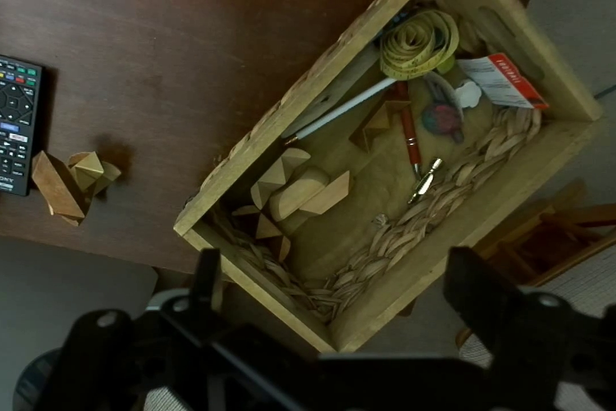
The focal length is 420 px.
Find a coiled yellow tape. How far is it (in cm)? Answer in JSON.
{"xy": [420, 45], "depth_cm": 36.5}
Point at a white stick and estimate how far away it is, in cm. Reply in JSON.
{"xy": [345, 107], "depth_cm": 40.2}
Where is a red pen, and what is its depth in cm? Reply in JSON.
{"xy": [410, 134], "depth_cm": 42.4}
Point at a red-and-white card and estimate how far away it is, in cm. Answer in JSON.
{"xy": [504, 79], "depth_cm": 35.7}
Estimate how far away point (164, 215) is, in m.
0.457
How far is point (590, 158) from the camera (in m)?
1.003
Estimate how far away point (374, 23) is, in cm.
30.8
